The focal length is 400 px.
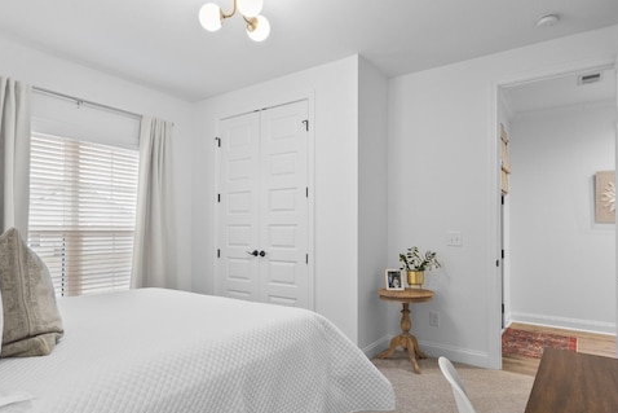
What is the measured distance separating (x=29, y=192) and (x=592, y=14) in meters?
4.22

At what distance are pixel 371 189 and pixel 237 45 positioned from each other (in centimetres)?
163

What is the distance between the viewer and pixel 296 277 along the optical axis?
368 cm

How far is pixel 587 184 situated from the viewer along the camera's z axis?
4.84 meters

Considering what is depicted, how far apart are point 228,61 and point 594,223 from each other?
14.3ft

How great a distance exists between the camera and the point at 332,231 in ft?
11.4

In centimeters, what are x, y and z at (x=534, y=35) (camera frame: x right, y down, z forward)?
(165, -125, 318)

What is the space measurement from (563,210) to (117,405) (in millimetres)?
5291

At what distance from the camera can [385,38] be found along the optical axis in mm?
3189

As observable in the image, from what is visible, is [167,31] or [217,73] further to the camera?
[217,73]

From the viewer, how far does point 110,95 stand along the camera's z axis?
12.2ft

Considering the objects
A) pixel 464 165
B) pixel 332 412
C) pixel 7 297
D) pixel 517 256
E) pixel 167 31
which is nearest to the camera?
pixel 7 297

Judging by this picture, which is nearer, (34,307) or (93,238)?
(34,307)

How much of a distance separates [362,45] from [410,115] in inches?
34.1

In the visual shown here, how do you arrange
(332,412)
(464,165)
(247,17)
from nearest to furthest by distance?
(332,412) < (247,17) < (464,165)

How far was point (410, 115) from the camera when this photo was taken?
12.6ft

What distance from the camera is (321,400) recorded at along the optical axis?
1.68m

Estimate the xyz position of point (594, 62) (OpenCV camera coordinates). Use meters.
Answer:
(2.03, -1.02, 3.10)

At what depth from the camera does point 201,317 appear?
1752 millimetres

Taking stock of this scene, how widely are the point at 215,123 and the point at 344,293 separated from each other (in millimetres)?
2300

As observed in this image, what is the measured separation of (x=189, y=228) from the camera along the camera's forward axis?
4.49 meters

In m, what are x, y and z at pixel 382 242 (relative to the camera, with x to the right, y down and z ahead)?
(0.67, 0.34, 3.77)

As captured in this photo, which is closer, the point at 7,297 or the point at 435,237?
the point at 7,297
